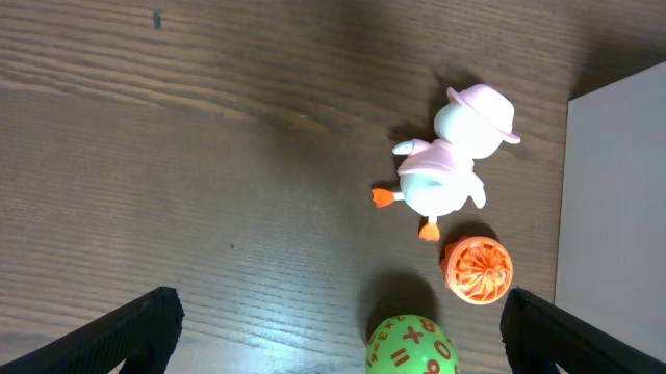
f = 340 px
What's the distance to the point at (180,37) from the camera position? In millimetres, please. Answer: 278 mm
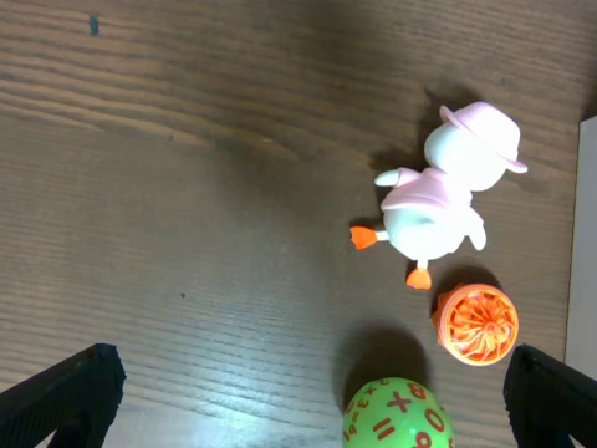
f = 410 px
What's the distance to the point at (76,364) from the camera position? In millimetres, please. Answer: 84 mm
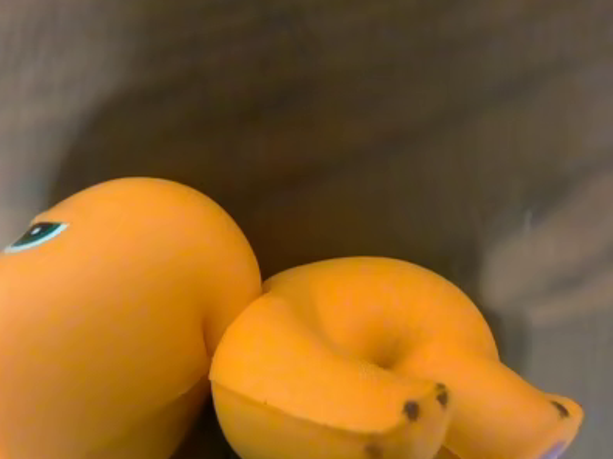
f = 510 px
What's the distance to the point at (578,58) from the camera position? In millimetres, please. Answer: 111 mm
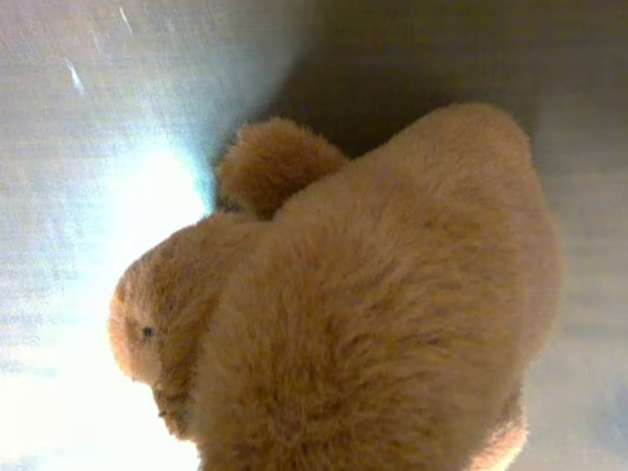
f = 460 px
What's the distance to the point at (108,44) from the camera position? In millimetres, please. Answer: 116 mm
